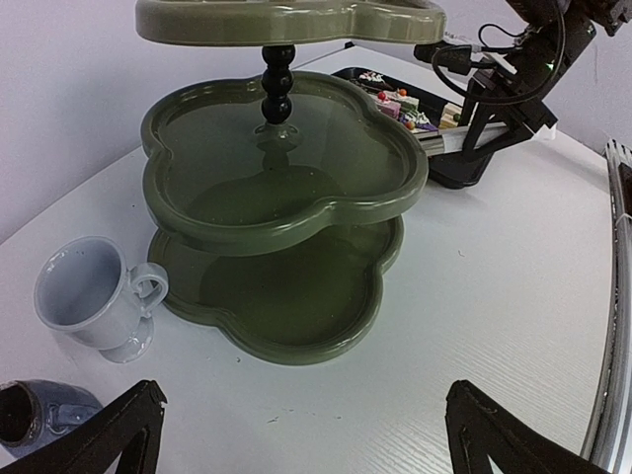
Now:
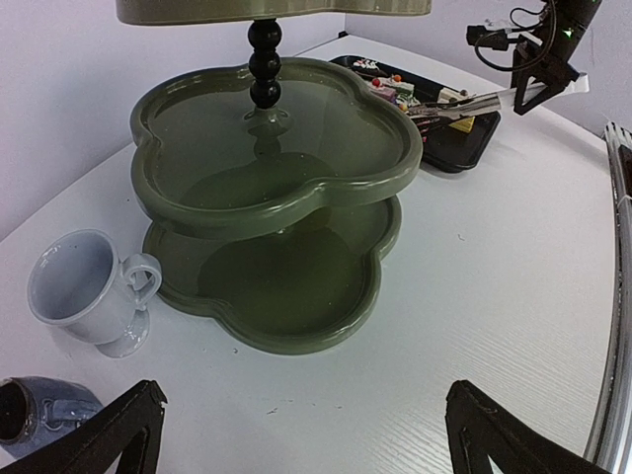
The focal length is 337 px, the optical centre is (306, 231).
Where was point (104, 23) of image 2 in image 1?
[114, 27]
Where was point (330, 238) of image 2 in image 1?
[333, 251]
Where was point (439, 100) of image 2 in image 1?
[444, 115]
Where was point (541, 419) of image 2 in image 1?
hidden
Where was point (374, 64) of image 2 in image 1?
[380, 77]
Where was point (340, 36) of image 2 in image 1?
[346, 46]
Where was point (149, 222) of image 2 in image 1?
[155, 229]
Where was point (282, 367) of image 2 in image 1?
[284, 377]
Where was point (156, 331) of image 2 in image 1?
[160, 338]
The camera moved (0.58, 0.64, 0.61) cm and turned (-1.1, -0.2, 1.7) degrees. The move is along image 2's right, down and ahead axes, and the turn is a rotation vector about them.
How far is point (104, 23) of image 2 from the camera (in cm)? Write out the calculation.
Match in image 1: (114, 27)
Lens distortion: too large to triangulate
Depth ≈ 34.8 cm
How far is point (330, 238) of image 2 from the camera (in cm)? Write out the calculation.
Match in image 1: (333, 251)
Lens distortion: small
With the camera's turn undone = (333, 251) rotated by (1.1, 0.2, -1.7) degrees = (335, 244)
Shift in y = 244 - 238 = 6 px, too small to triangulate
Depth ≈ 34.8 cm
